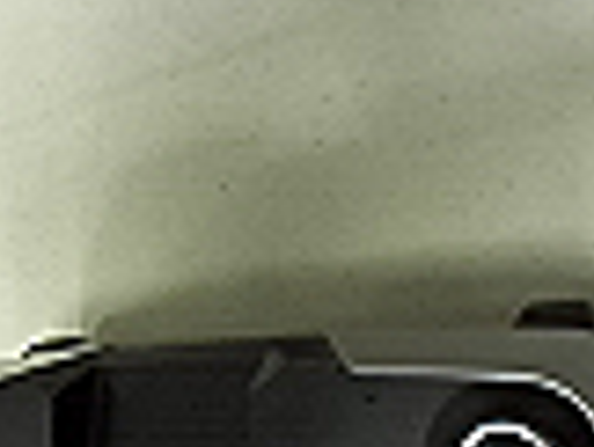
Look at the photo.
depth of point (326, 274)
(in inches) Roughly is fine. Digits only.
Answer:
28
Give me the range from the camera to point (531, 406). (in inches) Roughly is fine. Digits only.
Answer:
14
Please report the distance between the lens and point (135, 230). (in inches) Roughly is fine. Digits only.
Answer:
33
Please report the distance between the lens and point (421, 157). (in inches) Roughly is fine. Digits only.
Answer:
27
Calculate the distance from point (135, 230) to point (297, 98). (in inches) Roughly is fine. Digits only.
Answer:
11
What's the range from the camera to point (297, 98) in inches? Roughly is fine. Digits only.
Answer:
30
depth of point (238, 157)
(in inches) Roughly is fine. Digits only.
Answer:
31
